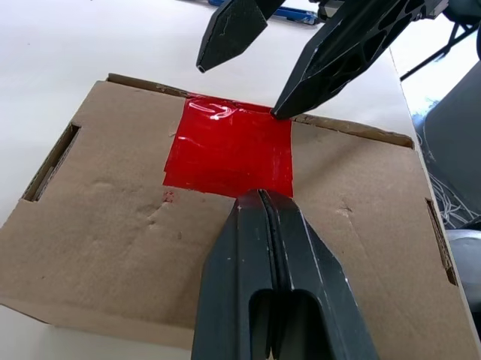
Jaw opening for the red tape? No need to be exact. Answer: About 5 cm across.
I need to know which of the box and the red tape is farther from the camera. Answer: The red tape is farther.
